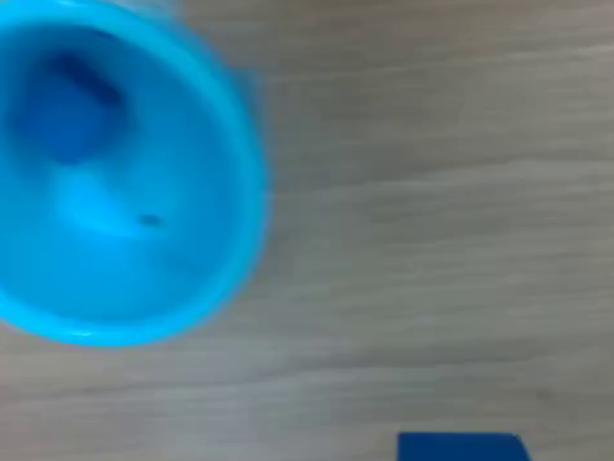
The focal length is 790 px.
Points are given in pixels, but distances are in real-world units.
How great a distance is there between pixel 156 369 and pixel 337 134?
12.4cm

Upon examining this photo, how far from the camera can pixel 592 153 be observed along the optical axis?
292 mm

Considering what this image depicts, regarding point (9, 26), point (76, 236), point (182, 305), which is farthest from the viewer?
point (76, 236)

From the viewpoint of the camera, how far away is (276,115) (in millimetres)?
287

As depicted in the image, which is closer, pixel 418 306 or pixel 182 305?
pixel 182 305

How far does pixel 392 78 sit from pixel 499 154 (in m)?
0.049

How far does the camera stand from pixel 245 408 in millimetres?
334

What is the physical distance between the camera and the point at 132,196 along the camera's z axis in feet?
0.966

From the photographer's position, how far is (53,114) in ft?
0.826

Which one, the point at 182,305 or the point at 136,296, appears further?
the point at 136,296

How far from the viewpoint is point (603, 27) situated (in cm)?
27.5

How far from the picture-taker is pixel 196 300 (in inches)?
9.33

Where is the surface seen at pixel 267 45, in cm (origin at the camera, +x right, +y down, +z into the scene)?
(-1.4, -6.4, 27.8)

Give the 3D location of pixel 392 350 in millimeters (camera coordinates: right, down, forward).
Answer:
(35, 50, 323)

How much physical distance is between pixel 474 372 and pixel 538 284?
0.151ft

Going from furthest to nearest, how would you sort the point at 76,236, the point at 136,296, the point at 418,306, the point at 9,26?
the point at 418,306 → the point at 76,236 → the point at 136,296 → the point at 9,26

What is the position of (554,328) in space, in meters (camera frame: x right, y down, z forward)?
(0.100, 0.040, 0.319)

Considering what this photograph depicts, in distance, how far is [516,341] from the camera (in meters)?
0.321

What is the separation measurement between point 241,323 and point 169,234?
0.167ft

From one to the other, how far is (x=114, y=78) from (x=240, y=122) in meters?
0.080

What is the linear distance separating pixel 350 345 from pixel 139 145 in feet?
0.380

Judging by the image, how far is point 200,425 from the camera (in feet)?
1.105

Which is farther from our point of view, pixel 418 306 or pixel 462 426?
pixel 462 426
